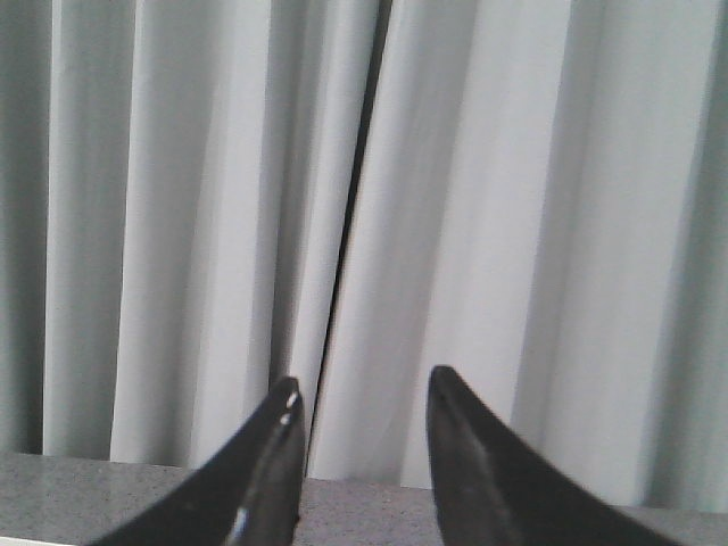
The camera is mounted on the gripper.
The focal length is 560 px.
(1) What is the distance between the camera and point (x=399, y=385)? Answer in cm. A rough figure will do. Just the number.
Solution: 71
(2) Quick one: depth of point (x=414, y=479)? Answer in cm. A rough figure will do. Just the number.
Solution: 73
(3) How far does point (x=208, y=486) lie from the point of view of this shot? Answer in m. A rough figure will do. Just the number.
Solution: 0.07
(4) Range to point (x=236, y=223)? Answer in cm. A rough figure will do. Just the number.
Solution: 65
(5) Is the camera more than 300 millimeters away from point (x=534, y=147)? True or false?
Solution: True
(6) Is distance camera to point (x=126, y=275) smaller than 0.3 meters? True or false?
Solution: False
